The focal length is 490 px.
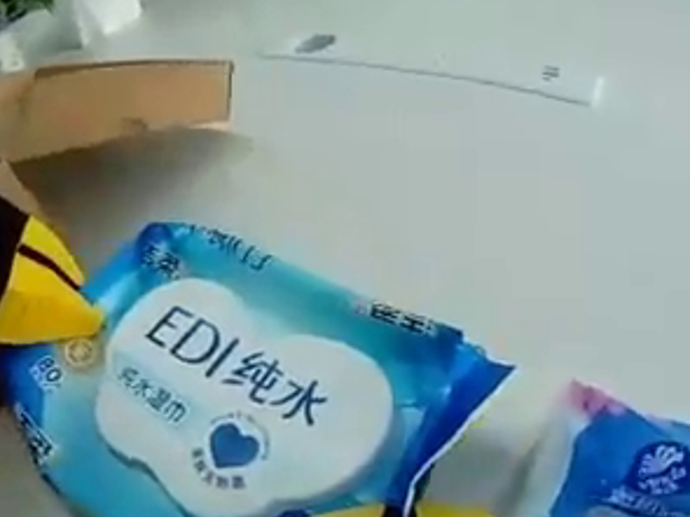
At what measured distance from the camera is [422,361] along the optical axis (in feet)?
0.47

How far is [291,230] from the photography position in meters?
0.25

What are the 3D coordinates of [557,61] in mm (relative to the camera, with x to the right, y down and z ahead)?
(164, -159, 343)

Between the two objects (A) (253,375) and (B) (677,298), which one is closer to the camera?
(A) (253,375)

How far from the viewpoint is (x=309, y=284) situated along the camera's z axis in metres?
0.17

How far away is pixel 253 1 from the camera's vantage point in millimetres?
593

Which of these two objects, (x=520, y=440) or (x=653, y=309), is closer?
(x=520, y=440)

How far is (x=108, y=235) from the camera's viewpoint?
279 mm

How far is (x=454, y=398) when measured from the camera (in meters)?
0.13

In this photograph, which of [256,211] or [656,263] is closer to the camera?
[656,263]

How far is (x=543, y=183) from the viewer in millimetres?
244

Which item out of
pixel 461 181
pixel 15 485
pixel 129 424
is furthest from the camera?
pixel 461 181

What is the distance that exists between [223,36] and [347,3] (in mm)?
143

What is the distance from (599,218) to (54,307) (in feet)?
0.80

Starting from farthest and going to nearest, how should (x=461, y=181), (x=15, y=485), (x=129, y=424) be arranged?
(x=461, y=181) → (x=15, y=485) → (x=129, y=424)

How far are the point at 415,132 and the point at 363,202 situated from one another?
0.07 meters

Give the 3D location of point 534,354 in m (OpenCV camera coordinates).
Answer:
(0.072, 0.037, 0.177)

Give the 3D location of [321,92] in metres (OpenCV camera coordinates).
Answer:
(-0.019, -0.124, 0.353)

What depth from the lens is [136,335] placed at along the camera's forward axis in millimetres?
172

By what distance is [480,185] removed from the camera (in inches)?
9.86

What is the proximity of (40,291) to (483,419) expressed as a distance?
16.5 centimetres

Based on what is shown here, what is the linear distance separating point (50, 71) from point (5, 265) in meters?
0.38
